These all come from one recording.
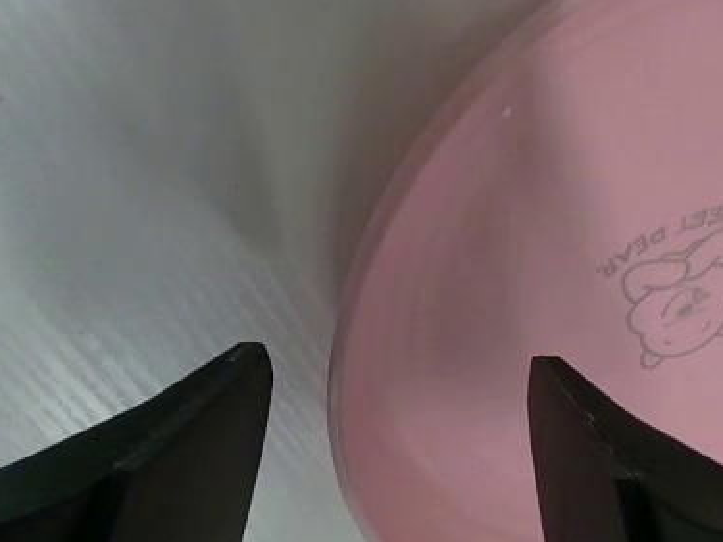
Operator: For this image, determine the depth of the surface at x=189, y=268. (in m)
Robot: 0.162 metres
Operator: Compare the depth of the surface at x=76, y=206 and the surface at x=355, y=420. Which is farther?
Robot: the surface at x=355, y=420
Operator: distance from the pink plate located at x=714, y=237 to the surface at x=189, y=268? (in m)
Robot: 0.129 metres
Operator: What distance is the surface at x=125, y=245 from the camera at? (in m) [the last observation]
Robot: 0.157 metres
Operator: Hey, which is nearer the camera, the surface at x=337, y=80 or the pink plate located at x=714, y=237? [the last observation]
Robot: the surface at x=337, y=80
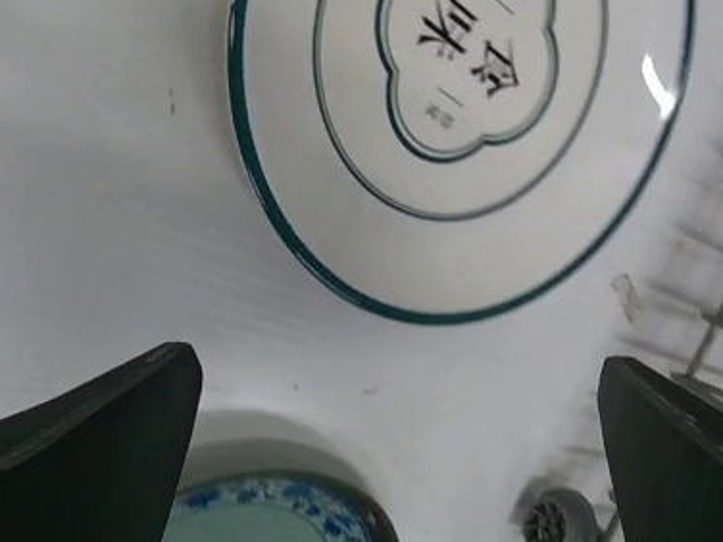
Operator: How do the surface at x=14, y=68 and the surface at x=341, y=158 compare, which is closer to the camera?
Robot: the surface at x=14, y=68
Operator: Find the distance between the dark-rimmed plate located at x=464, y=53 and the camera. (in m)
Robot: 0.247 metres
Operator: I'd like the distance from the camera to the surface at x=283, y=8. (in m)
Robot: 0.215 metres
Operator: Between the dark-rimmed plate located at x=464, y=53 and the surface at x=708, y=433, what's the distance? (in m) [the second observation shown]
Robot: 0.179 metres
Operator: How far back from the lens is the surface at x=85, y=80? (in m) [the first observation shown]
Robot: 0.141 metres
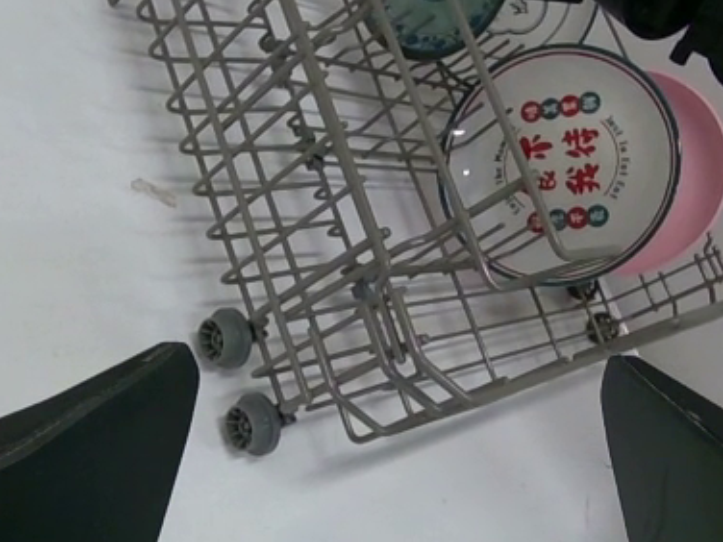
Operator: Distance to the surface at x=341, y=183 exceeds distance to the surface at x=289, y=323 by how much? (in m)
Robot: 0.096 metres
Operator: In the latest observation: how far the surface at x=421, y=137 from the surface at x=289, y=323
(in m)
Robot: 0.267 metres
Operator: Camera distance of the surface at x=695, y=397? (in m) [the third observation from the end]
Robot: 0.212 metres
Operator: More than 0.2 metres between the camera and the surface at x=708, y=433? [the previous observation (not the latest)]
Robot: no
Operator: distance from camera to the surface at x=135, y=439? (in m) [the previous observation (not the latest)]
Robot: 0.123 metres
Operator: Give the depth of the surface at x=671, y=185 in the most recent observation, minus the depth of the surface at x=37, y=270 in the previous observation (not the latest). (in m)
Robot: 0.353 metres
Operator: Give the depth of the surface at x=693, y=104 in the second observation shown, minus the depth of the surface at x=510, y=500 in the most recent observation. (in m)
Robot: -0.276 metres
